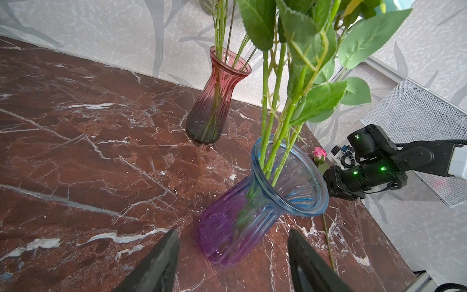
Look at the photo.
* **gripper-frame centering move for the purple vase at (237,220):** Right by 0.3 in, then down by 4.1 in.
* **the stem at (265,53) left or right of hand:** Right.
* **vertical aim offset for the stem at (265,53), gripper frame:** Up by 3.6 in.
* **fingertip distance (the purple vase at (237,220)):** 5.7 in.
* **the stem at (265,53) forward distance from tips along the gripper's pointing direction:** 3.8 in.
